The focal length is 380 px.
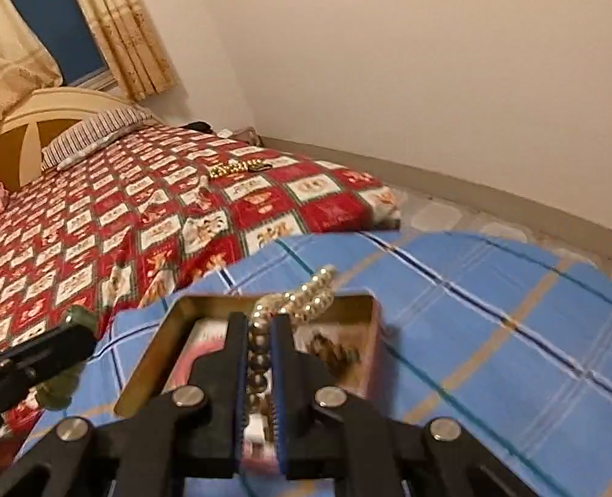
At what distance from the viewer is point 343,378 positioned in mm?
288

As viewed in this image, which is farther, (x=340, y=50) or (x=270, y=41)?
(x=270, y=41)

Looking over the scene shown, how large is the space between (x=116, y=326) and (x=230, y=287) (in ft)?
0.47

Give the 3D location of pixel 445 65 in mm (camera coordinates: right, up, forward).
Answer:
(499, 615, 1116)

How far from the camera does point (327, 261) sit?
398 mm

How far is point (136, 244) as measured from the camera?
570 millimetres

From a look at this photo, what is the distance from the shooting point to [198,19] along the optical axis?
6.560 feet

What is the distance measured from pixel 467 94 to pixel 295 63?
3.156 feet

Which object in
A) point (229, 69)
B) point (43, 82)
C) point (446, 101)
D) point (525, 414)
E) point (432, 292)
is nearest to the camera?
point (525, 414)

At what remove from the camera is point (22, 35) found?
1402 millimetres

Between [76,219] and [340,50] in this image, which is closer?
[76,219]

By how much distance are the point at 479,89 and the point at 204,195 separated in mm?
975

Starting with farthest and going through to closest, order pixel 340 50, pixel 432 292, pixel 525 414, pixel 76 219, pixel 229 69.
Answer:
pixel 229 69 > pixel 340 50 > pixel 76 219 > pixel 432 292 > pixel 525 414

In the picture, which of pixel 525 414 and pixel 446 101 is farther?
pixel 446 101

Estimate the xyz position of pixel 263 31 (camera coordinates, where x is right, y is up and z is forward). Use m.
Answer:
(-0.199, 1.165, 1.758)

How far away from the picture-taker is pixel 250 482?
233 mm

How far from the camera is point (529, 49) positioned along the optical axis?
32.90 inches

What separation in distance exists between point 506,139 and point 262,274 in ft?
3.54

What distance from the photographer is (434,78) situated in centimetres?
119.0

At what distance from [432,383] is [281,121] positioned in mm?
2127

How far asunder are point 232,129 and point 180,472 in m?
2.56

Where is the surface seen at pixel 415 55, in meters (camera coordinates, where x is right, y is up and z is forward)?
(0.416, 0.685, 1.184)

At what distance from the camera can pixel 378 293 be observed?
1.144 feet
